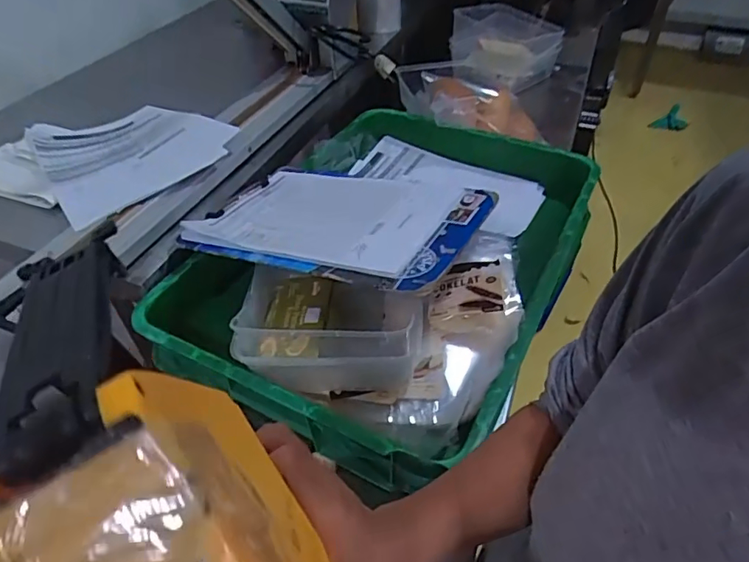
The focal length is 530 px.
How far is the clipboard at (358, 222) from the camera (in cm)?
67.4
